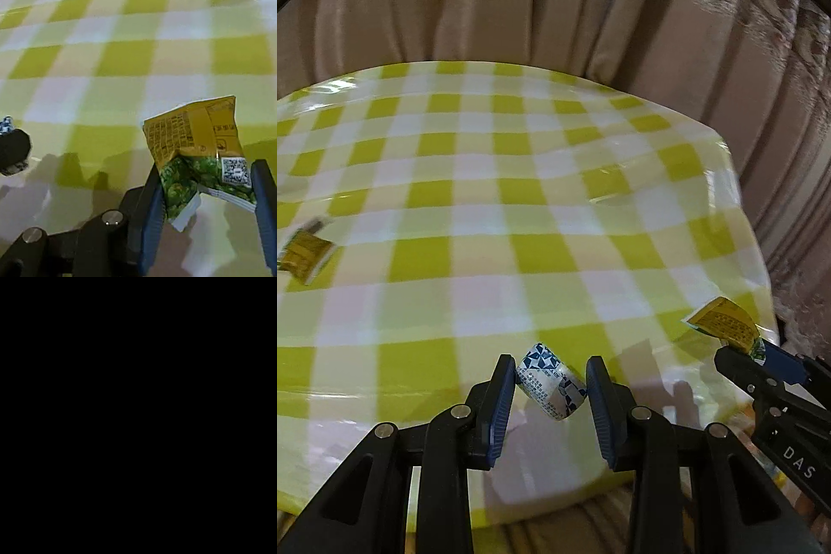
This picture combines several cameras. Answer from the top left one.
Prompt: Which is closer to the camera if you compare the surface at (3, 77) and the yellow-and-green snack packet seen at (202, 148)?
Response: Pretty sure it's the yellow-and-green snack packet seen at (202, 148).

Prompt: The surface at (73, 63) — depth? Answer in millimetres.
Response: Roughly 276 millimetres from the viewpoint.

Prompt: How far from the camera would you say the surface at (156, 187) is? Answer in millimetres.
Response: Approximately 104 millimetres.

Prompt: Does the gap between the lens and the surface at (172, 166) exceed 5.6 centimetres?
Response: yes

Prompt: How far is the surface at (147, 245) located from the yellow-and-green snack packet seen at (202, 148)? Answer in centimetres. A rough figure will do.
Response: I'd say 5 centimetres.

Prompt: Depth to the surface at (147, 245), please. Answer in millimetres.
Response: Its depth is about 83 millimetres.

